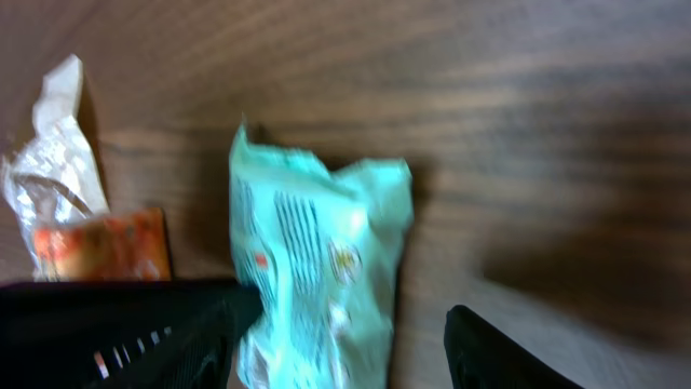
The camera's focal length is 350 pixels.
axial distance tip to the teal packet at <320, 220> - 1.8 centimetres
the teal packet at <320, 220> vertical misalignment, end effector frame - up 2.1 centimetres
sideways alignment to the teal packet at <320, 220> - left 0.7 centimetres
